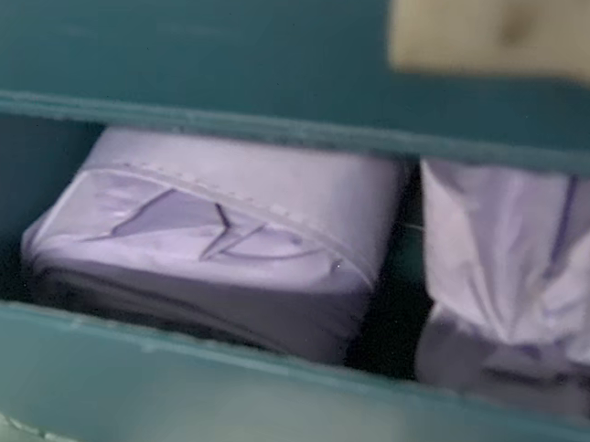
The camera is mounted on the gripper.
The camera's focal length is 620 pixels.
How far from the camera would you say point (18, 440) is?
17.4 cm
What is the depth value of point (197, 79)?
6.9 cm
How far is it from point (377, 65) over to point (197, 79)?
2.1 cm
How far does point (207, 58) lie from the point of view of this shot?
6.6 cm
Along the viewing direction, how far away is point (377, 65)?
5.9 cm
